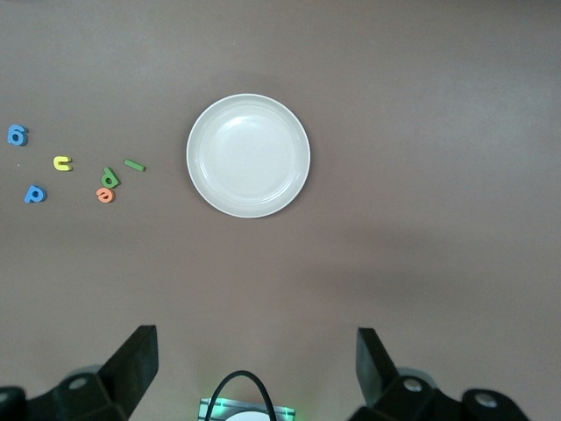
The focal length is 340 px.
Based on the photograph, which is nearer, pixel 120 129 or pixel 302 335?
pixel 120 129

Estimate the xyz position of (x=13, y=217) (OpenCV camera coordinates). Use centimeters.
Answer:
(-47.2, 1.1, 58.9)

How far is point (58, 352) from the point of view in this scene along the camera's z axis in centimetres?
65.0

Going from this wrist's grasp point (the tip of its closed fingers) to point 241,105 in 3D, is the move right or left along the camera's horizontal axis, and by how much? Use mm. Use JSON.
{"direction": "left", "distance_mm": 55}

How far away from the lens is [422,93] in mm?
553

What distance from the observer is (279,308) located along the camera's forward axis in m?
0.634

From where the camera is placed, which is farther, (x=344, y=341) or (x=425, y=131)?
(x=344, y=341)

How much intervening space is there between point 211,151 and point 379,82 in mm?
297

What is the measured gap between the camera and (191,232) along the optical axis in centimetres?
60.0

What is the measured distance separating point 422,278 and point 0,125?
774 mm

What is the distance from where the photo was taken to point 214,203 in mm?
570

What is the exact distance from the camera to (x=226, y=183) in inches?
22.64

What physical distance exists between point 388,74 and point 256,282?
0.423 m

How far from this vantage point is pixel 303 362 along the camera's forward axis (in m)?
0.661

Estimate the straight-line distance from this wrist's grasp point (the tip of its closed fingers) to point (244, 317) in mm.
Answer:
498

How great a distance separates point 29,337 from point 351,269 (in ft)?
2.045

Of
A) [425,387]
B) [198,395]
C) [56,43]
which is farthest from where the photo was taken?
[198,395]

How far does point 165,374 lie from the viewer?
0.665 meters

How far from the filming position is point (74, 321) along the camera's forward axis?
25.03 inches

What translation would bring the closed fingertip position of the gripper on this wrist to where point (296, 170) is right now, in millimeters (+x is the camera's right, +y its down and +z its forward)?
(34, -128, 402)

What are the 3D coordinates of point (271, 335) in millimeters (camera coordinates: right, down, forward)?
(-22, 236, 647)

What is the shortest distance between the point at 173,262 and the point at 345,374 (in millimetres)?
401

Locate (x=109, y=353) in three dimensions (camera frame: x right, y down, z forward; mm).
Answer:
(-336, 273, 652)

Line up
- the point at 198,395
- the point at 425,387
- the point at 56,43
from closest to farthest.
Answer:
the point at 425,387 < the point at 56,43 < the point at 198,395

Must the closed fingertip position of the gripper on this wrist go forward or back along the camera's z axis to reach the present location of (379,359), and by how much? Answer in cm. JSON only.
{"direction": "back", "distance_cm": 4.4}

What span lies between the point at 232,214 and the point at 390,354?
0.412 m
